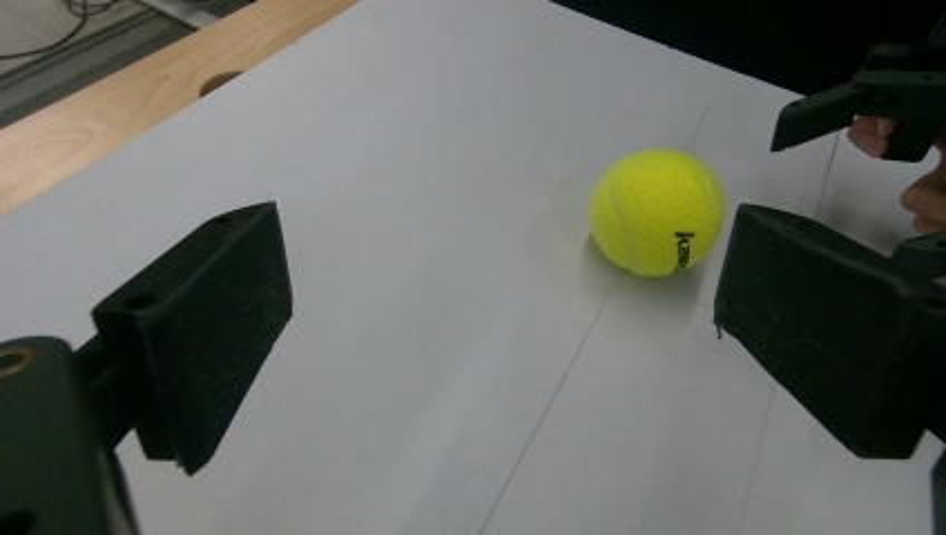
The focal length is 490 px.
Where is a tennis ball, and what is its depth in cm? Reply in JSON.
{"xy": [659, 206], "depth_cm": 22.9}
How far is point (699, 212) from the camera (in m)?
0.23
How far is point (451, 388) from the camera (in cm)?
22.7
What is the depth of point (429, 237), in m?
0.28
